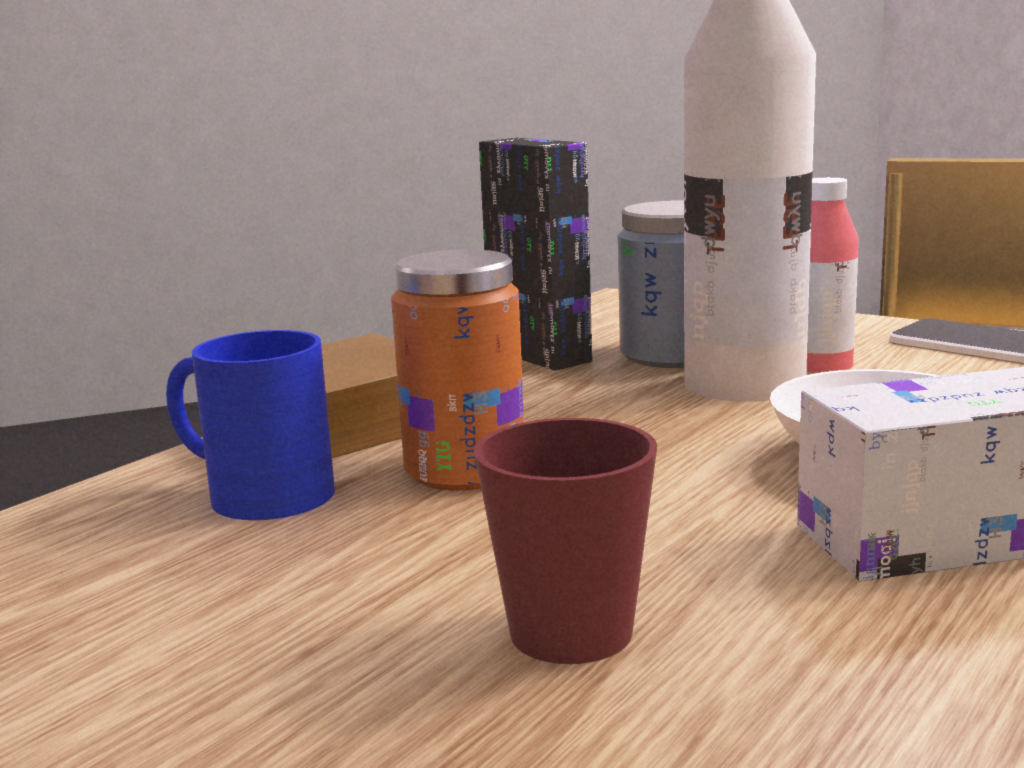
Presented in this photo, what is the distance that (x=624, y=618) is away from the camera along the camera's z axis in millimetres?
488

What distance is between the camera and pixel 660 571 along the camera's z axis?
56.5 centimetres

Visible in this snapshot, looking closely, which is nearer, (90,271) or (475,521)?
(475,521)

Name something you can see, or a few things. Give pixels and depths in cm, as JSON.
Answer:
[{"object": "mug", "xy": [258, 422], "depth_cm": 63.2}, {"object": "cup", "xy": [568, 531], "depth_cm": 45.9}]

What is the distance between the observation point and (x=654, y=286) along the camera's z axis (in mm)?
883

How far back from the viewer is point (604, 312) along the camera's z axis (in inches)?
43.05

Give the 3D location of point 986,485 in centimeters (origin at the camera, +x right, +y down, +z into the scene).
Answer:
(22.2, 4.8, 54.4)

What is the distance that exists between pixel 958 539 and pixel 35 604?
44.2 cm

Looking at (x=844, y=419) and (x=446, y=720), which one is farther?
(x=844, y=419)

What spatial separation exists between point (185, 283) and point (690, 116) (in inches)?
127.81

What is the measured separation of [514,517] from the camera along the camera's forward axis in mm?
465

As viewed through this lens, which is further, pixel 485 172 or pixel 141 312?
pixel 141 312

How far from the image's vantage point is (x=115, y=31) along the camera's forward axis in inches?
139.60

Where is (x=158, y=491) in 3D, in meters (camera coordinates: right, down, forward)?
(-0.212, 0.065, 0.698)

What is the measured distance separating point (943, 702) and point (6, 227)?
3.643 meters

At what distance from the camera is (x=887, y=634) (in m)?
0.498

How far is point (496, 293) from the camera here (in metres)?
0.653

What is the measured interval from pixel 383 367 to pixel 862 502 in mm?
352
